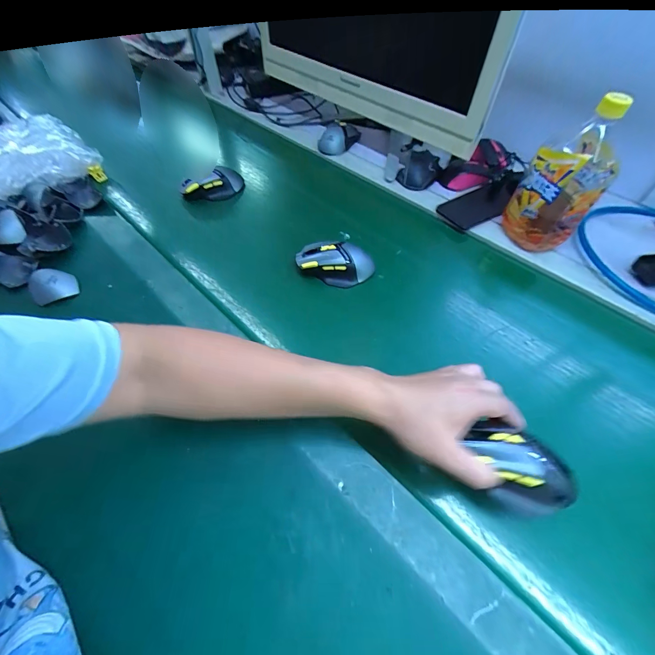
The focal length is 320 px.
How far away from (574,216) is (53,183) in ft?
3.030

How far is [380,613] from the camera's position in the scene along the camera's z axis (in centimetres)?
26.7

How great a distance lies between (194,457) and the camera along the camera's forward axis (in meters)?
0.337

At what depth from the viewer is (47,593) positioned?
265 mm

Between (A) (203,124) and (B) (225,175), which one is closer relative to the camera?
(B) (225,175)

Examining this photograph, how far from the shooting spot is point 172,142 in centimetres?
170.2

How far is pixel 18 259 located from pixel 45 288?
0.334 ft

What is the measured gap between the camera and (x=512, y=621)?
26.6 centimetres

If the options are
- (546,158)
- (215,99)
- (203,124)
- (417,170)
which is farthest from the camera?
(203,124)

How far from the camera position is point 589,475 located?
23.20 inches

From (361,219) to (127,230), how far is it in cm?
41.2

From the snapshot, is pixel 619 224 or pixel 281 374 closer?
pixel 281 374

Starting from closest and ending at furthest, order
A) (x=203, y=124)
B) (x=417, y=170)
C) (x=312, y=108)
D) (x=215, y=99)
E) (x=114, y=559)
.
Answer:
(x=114, y=559) → (x=417, y=170) → (x=312, y=108) → (x=215, y=99) → (x=203, y=124)

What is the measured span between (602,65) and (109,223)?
0.903 m

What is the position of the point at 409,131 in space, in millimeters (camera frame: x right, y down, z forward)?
(150, -359, 588)

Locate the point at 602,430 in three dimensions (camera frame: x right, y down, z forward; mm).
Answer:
(490, 184, 570)

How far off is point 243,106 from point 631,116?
875 mm

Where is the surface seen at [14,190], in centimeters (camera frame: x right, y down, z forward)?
(-58.5, -25.7, 60.0)

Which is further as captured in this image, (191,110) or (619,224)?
(191,110)

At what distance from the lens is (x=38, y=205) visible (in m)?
0.591

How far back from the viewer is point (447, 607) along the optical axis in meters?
0.272

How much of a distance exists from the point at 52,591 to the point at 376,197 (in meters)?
0.679

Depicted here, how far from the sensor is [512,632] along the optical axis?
0.863ft
